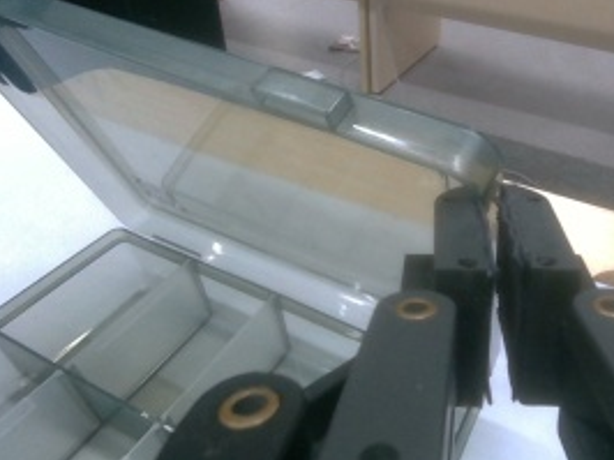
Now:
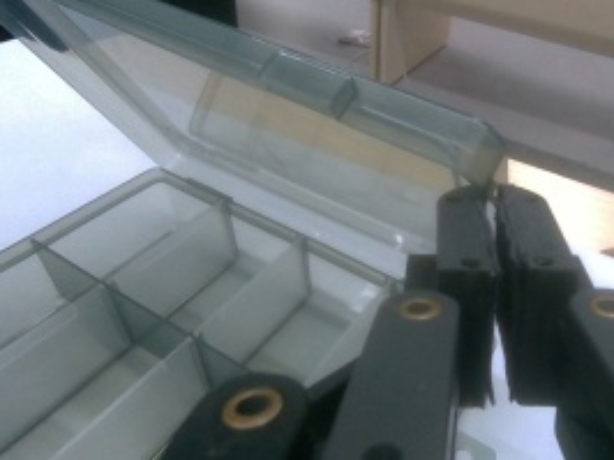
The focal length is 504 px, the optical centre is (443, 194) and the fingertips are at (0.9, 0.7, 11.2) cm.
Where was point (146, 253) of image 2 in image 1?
[109, 325]
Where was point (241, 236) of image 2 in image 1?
[212, 297]
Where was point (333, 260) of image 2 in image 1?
[310, 317]
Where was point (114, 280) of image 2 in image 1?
[73, 364]
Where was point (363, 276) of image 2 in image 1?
[342, 333]
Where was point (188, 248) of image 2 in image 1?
[154, 316]
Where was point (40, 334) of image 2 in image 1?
out of view
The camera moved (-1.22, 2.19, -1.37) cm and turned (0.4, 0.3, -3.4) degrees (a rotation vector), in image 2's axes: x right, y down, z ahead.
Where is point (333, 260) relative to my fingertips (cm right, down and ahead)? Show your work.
Match in image 1: (310, 317)
Lens distortion: small
Corrected for the turn = (310, 317) rotated by (-0.4, -0.3, 3.4) degrees = (300, 313)
Disparity in y = 313 - 260 = 53 px
Pixels from centre = 313 - 194 = 119 px
Depth = (focal length * move down - pixels from centre * move ahead) / disparity = (504 * 2.19 - 119 * (-1.37)) / 53 = (1103.76 - (-163.03)) / 53 = 1266.79 / 53 = 23.9 cm
Right of the camera = (x - centre x) * depth / focal length = (333 - 443) * 23.9 / 504 = -5.2 cm
Down from the camera = (y - centre y) * depth / focal length = (260 - 194) * 23.9 / 504 = 3.1 cm
Offset = (right, down, depth) - fingertips = (-5.2, 3.1, 23.9) - (0.9, 0.7, 11.2) = (-6.1, 2.4, 12.7) cm
Between the fingers? no
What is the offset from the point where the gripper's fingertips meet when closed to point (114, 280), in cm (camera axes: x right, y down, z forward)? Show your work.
Match in image 1: (73, 364)
Lens distortion: small
Corrected for the turn = (73, 364) rotated by (-0.4, -0.3, 3.4) degrees = (58, 346)
Disparity in y = 346 - 280 = 66 px
Pixels from centre = 346 - 194 = 152 px
Depth = (focal length * move down - pixels from centre * move ahead) / disparity = (504 * 2.19 - 152 * (-1.37)) / 66 = (1103.76 - (-208.24)) / 66 = 1312 / 66 = 19.9 cm
Right of the camera = (x - centre x) * depth / focal length = (114 - 443) * 19.9 / 504 = -13.0 cm
Down from the camera = (y - centre y) * depth / focal length = (280 - 194) * 19.9 / 504 = 3.4 cm
Offset = (right, down, depth) - fingertips = (-13.0, 3.4, 19.9) - (0.9, 0.7, 11.2) = (-13.9, 2.7, 8.7) cm
Between the fingers? no
